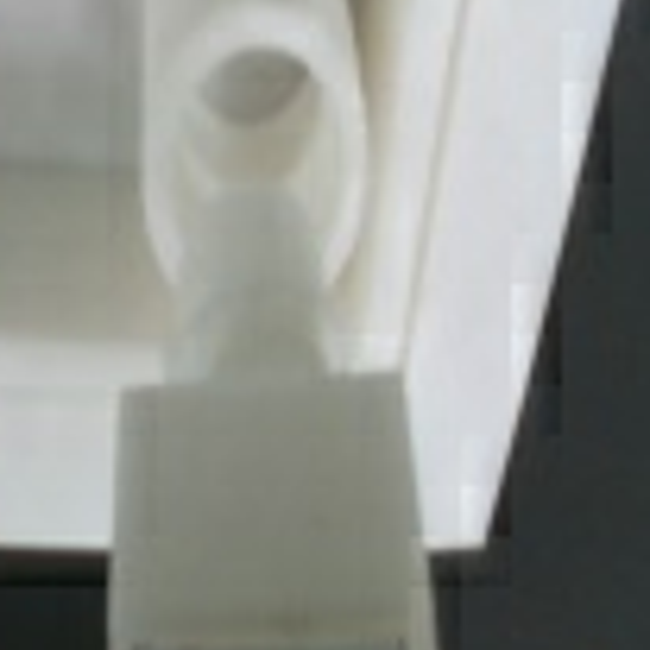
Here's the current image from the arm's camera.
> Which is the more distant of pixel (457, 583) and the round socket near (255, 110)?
Pixel (457, 583).
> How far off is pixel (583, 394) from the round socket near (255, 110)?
Approx. 84 millimeters.
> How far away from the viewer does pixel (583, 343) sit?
Approx. 207 millimeters.
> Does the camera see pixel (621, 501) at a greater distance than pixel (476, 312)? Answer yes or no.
Yes.
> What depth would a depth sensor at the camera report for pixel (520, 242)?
Approx. 156 millimeters.
